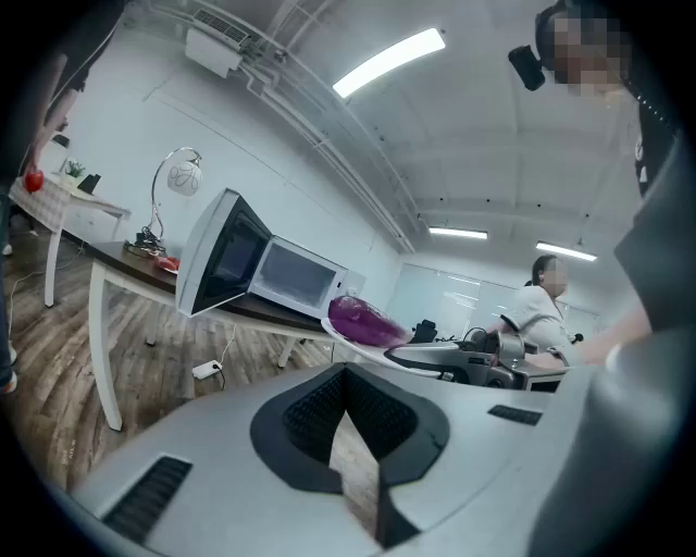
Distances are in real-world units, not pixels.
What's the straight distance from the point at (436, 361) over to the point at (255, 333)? 6.9ft.
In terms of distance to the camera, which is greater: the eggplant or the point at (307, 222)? The point at (307, 222).
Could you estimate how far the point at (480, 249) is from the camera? 11.7ft.
